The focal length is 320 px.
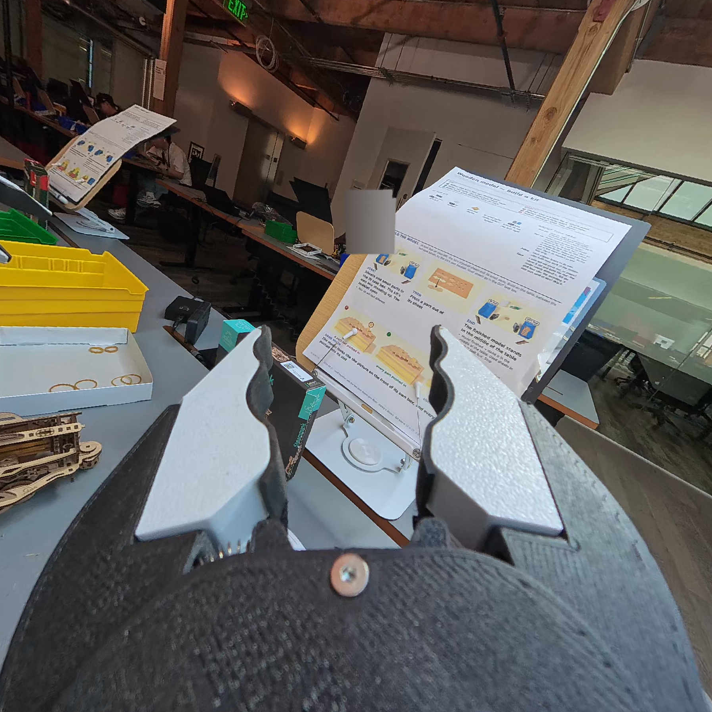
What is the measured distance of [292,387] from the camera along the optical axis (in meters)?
0.40

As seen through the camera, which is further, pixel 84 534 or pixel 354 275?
pixel 354 275

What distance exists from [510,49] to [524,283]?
494.1cm

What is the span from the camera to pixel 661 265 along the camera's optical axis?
332.1cm

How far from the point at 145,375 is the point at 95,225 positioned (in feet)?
3.37

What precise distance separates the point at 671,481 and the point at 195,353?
4.27m

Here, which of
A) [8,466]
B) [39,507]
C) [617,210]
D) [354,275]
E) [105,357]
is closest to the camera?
[8,466]

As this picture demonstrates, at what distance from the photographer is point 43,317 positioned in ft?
1.73

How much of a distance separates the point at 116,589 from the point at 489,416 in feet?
0.28

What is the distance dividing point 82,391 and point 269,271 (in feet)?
7.82

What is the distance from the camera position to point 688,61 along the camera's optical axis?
264.0 cm

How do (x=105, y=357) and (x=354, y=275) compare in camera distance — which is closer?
(x=354, y=275)

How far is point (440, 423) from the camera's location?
0.08 metres

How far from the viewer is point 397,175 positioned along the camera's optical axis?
4.64 metres

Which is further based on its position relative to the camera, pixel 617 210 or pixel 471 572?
pixel 617 210

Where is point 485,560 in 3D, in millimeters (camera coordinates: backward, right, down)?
(-52, 21, 33)

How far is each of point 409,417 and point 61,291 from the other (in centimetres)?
59.5

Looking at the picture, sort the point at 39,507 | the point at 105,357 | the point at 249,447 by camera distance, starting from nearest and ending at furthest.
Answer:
1. the point at 249,447
2. the point at 39,507
3. the point at 105,357

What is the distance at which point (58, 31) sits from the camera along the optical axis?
476.7cm

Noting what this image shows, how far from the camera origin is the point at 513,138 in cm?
384.6

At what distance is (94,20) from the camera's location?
15.668ft

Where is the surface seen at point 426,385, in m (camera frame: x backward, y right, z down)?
(-0.435, 0.096, 0.039)

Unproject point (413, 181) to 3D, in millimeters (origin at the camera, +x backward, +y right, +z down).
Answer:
(-4457, 810, -2474)
